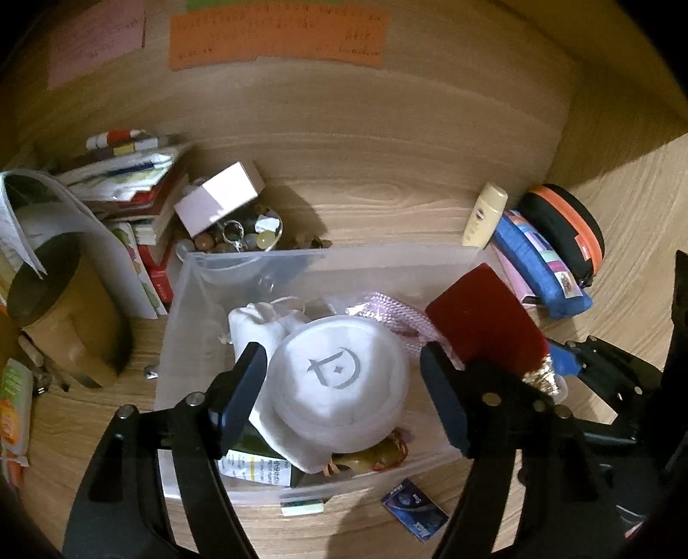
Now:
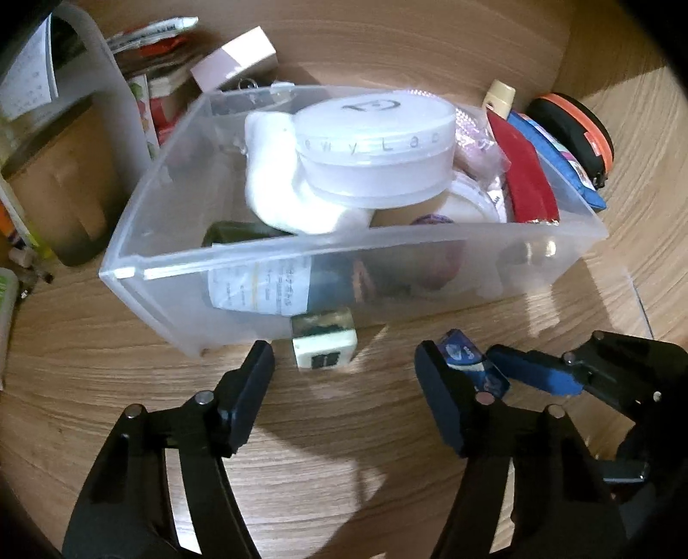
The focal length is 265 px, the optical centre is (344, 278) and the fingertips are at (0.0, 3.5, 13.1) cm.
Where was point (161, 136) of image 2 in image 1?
[154, 278]
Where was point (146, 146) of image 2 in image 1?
[141, 286]
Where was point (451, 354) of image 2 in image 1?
[401, 500]
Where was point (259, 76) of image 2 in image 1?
[243, 210]
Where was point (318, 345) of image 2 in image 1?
[298, 509]
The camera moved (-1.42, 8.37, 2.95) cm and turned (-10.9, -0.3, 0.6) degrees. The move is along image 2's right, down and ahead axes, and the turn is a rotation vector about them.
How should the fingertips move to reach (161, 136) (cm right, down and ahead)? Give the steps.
Match in image 1: (154, 278)
Lens distortion: too large to triangulate
Estimated depth ~ 15.7 cm
Right of the camera ~ -15.1 cm
Down from the camera ~ -11.8 cm
Offset = (right, down, depth) - fingertips = (-15.1, -11.8, 15.7) - (0.0, 3.5, 13.1) = (-15.1, -15.3, 2.6) cm
Would closing now pinch that exact spot? no
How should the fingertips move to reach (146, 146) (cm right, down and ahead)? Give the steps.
Match in image 1: (141, 286)
Lens distortion: too large to triangulate
Estimated depth ~ 15.4 cm
Right of the camera ~ -16.5 cm
Down from the camera ~ -11.0 cm
Offset = (right, down, depth) - fingertips = (-16.5, -11.0, 15.4) - (0.0, 3.5, 13.1) = (-16.5, -14.5, 2.3) cm
Would closing now pinch that exact spot? no
